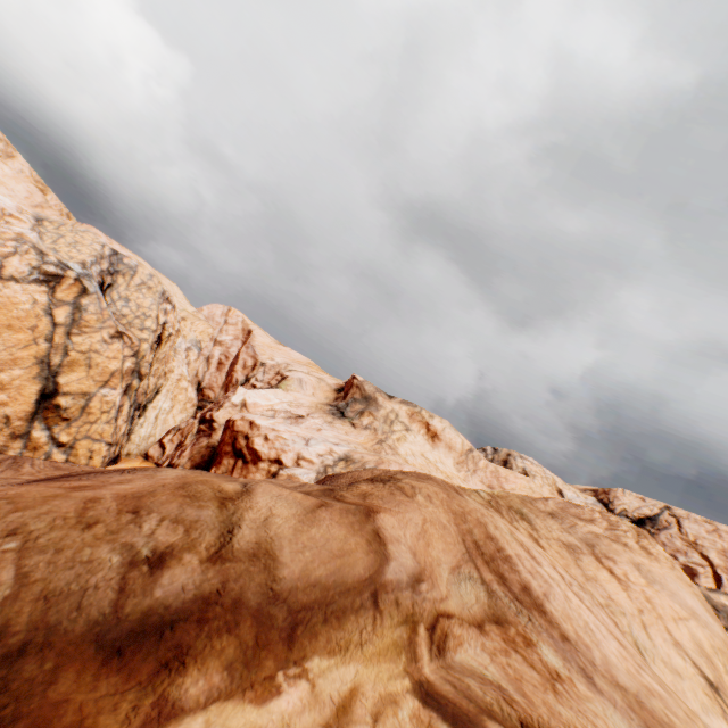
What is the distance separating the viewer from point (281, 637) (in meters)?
3.30

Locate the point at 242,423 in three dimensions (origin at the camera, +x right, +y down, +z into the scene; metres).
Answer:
(-8.93, 4.40, 26.83)

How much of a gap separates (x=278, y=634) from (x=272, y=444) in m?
23.4

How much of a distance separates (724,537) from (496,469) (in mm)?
71075

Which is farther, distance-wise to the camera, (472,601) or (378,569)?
(472,601)

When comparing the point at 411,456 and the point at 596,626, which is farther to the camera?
the point at 411,456

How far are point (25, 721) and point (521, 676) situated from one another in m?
4.48

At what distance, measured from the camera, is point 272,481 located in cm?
678

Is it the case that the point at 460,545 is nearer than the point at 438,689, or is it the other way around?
the point at 438,689

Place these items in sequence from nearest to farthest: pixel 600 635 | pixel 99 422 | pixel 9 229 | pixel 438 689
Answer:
pixel 438 689, pixel 600 635, pixel 9 229, pixel 99 422

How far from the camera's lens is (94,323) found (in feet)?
84.5

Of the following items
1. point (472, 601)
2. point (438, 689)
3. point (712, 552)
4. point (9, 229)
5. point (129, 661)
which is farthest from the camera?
point (712, 552)

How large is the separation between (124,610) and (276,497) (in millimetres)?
2092

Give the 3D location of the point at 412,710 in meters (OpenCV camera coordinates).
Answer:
(0.46, 3.30, 3.47)

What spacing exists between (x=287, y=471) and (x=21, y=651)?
2215cm

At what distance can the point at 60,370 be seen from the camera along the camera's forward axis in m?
24.6

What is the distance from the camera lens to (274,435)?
85.0ft

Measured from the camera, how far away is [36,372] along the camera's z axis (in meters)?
23.6

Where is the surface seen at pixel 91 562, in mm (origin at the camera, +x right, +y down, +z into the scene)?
(-2574, 1876, 3439)

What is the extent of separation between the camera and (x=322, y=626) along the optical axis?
11.7 ft

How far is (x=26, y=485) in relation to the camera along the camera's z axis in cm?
435

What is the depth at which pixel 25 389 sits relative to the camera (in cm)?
2334

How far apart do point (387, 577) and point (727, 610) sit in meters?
55.2
